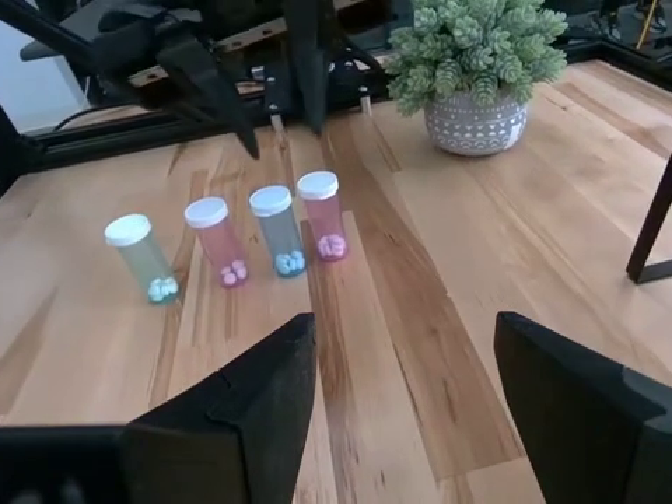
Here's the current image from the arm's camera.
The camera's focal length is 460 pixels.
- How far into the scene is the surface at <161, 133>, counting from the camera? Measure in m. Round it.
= 0.54
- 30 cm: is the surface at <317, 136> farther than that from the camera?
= yes
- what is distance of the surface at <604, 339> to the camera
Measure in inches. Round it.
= 9
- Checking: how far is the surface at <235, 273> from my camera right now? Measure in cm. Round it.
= 33
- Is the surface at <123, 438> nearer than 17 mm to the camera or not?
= no
